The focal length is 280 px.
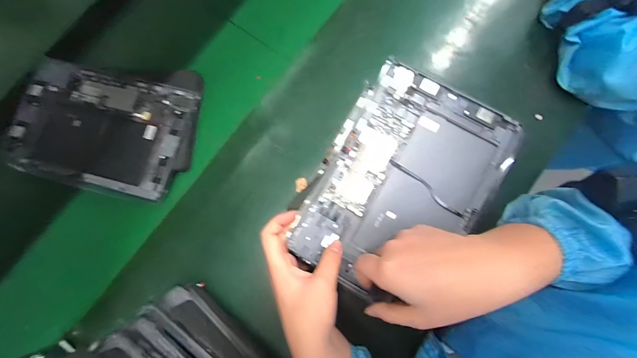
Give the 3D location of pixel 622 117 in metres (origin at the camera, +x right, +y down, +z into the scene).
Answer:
(0.497, -0.100, 0.464)

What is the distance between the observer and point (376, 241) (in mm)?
318

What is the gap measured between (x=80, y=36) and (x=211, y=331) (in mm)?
537

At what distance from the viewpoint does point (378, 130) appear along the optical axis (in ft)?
1.088

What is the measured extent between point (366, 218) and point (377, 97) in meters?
0.145

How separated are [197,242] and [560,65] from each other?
1.779ft

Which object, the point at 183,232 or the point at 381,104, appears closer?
the point at 381,104

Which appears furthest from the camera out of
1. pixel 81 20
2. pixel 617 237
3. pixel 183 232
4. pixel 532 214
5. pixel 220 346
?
pixel 81 20

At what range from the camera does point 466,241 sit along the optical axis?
25.3cm

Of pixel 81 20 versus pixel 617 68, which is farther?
pixel 81 20

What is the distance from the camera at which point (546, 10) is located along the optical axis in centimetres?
39.3

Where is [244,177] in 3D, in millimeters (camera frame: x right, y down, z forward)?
(-105, -3, 402)

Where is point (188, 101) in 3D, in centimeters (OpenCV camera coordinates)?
(-18.6, -11.1, 40.7)

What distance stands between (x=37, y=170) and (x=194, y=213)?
24.2 centimetres

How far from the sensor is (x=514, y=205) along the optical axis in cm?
29.3

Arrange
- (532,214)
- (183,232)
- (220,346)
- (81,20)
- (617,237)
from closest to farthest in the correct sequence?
(617,237) < (532,214) < (220,346) < (183,232) < (81,20)

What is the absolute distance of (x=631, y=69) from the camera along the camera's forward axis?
32.1 centimetres

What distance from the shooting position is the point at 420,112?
334 millimetres

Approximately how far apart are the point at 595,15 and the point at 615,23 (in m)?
0.025

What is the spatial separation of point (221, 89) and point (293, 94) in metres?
0.116

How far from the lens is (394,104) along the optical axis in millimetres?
337

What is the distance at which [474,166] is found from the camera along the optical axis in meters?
0.324

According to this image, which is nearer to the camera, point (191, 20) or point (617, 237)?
point (617, 237)
